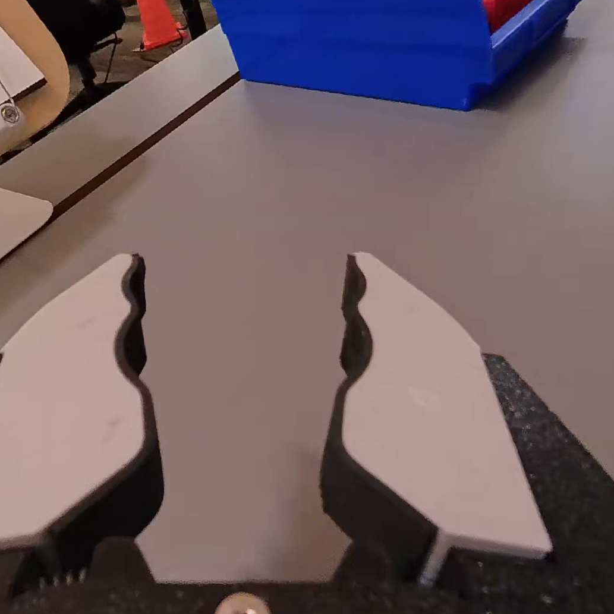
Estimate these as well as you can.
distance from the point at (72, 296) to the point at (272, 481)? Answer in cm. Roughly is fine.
14 cm
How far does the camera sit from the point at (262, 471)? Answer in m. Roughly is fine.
0.22 m
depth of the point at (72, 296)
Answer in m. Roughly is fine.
0.10 m
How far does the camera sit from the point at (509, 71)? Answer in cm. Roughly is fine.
43 cm
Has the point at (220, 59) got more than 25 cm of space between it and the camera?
yes
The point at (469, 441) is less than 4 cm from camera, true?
no
